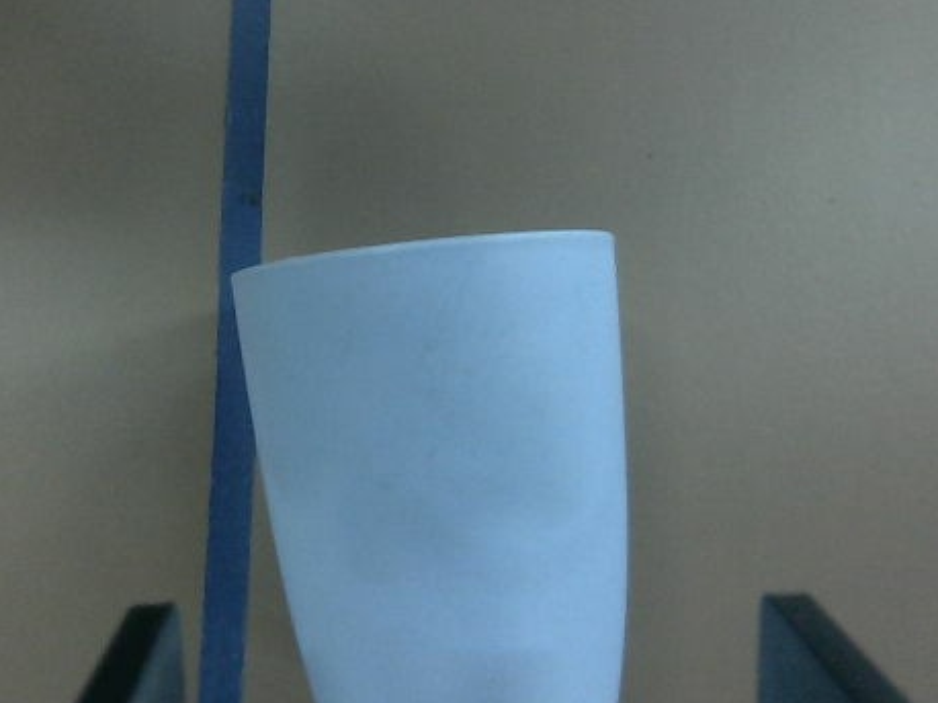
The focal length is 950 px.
Q: Please say distance from gripper finger tip until the cup @ [441, 503]. Measure in millimetres.
A: 20 mm.
